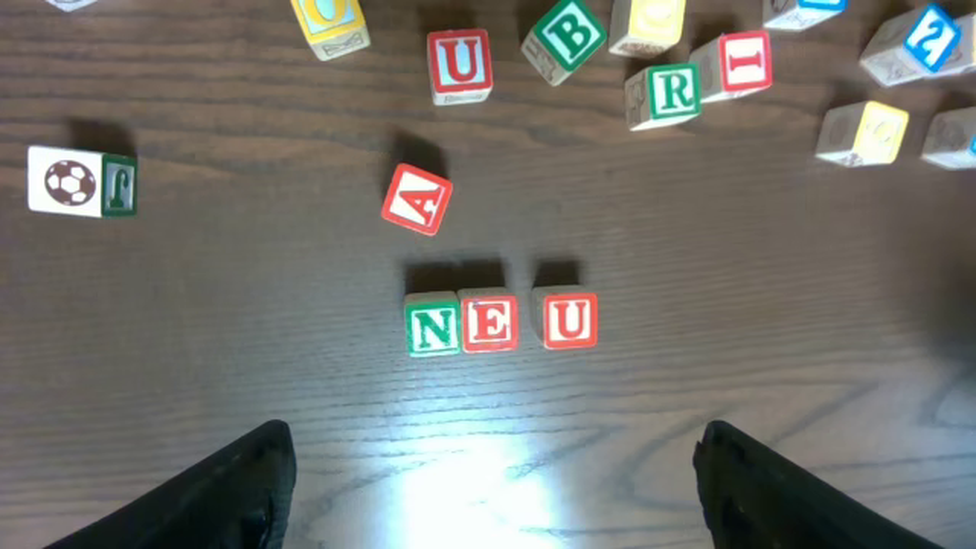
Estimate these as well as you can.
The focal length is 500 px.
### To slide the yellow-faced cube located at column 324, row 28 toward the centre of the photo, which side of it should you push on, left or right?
left

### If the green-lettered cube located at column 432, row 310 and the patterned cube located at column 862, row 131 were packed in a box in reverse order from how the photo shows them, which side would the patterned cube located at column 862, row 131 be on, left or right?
left

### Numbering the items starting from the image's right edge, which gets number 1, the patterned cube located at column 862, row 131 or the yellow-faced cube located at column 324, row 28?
the patterned cube

